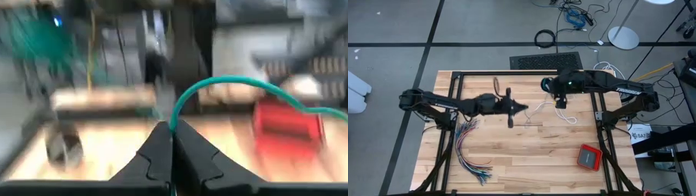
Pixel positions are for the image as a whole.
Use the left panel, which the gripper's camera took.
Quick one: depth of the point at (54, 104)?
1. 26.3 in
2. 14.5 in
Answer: 1
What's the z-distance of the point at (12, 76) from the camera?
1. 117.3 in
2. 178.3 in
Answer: 1
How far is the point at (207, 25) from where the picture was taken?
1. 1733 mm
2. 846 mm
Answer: 2
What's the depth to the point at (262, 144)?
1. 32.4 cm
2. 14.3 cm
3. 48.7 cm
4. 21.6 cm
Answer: 3
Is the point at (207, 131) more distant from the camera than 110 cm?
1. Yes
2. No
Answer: 2
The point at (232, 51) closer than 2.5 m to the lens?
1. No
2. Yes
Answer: 1
